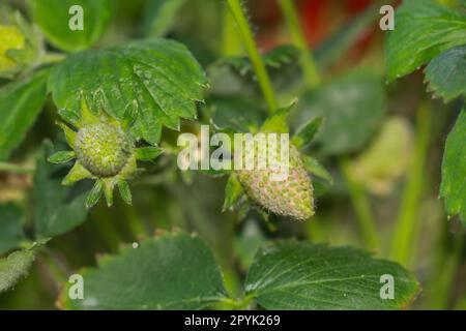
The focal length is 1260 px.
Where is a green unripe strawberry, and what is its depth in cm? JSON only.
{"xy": [102, 152], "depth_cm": 30.1}
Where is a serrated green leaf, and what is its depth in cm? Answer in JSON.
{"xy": [324, 278], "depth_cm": 31.7}
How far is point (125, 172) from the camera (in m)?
0.31
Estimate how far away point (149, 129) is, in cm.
30.6
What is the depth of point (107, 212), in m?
0.41
